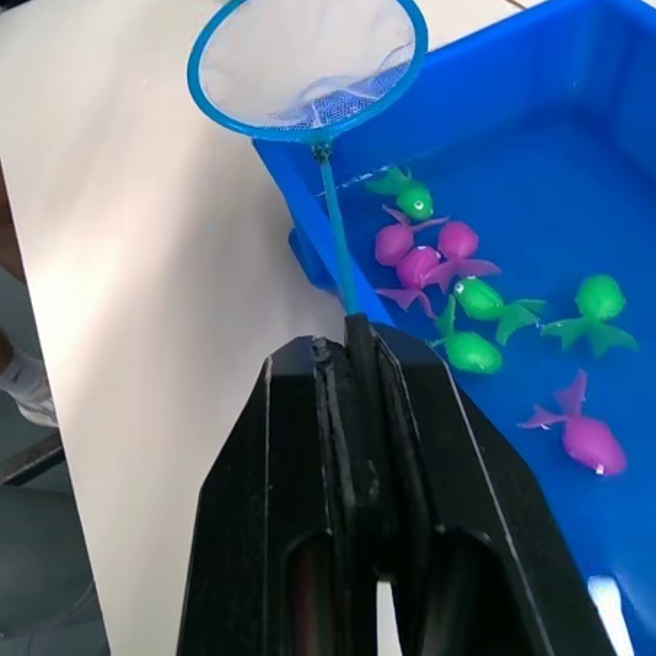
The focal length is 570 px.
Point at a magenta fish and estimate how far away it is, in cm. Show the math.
Pixel: (459, 241)
Edge pixels: (443, 227), (461, 276)
Span in pixels = √((461 - 443)² + (276 - 227)²) = 52 px
Physical span ≈ 2.5 cm
Distance = focal length × physical span / span in pixels = 570 × 2.5 / 52 = 27.4 cm
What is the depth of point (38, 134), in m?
0.443
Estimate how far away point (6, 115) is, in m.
0.471
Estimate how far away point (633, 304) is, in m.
0.238
